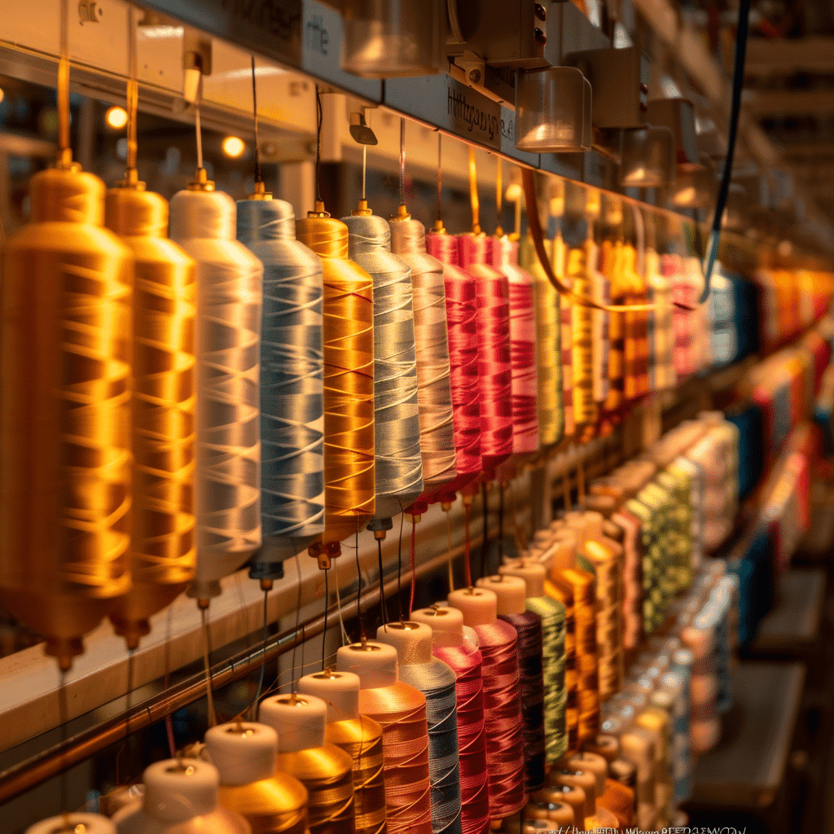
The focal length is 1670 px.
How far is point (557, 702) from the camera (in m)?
1.229
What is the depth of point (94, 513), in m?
0.719
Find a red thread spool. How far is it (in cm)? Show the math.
Position in the image: (460, 361)
Endpoints: (453, 236), (453, 498)
Apparent size = 498 - 236 = 262 px
True size ≈ 16.2 cm
Depth = focal length × true size / apparent size = 1670 × 16.2 / 262 = 103.3 cm
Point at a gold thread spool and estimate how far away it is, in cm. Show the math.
Position in the image: (158, 408)
Endpoints: (134, 171), (138, 645)
Apparent size = √((138 - 134)² + (645 - 171)²) = 474 px
True size ≈ 21.4 cm
Depth = focal length × true size / apparent size = 1670 × 21.4 / 474 = 75.4 cm
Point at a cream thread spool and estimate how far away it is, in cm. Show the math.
Position in the image: (223, 382)
Endpoints: (204, 172), (217, 592)
Apparent size = √((217 - 204)² + (592 - 172)²) = 420 px
True size ≈ 19.8 cm
Depth = focal length × true size / apparent size = 1670 × 19.8 / 420 = 78.7 cm
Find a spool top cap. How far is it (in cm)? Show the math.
Position in the image: (180, 789)
Endpoints: (144, 796), (219, 783)
Apparent size = √((219 - 144)² + (796 - 783)²) = 76 px
True size ≈ 3.6 cm
Depth = focal length × true size / apparent size = 1670 × 3.6 / 76 = 79.1 cm
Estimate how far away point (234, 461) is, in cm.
78.6
